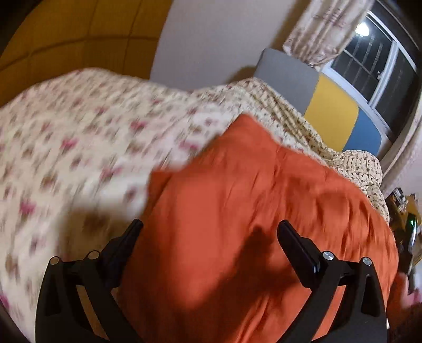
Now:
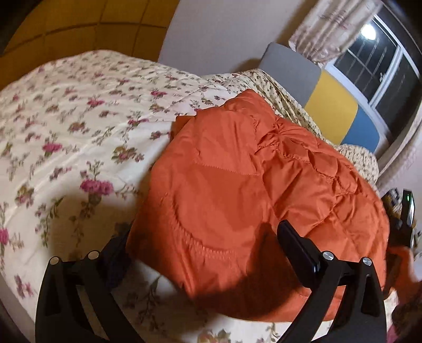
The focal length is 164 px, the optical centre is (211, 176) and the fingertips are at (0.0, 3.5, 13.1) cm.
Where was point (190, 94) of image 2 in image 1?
[175, 123]
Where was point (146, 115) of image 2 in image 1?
[121, 162]
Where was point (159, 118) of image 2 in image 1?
[135, 167]
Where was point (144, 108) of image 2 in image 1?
[120, 150]
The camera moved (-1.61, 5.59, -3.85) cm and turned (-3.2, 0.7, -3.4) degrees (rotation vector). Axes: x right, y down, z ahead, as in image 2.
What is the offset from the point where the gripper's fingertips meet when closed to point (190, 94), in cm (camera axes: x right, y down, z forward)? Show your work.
In image 1: (175, 123)
Lens distortion: too large to triangulate
Depth by eye: about 30.1 cm
Right of the camera: about -4.2 cm
Down from the camera: about -16.8 cm
From the fingertips = (right, down, depth) - fingertips = (-4.2, -16.8, 30.1) - (0.0, 3.5, 13.1) = (-4.2, -20.3, 17.0) cm
Would the fingertips close on that exact spot? no
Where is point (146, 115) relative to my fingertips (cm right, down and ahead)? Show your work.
In image 1: (121, 162)
Lens distortion: too large to triangulate
Depth by eye: about 21.3 cm
Right of the camera: about -9.4 cm
Down from the camera: about -8.9 cm
From the fingertips = (right, down, depth) - fingertips = (-9.4, -8.9, 21.3) - (0.0, 3.5, 13.1) = (-9.4, -12.4, 8.2) cm
Would the fingertips close on that exact spot? no
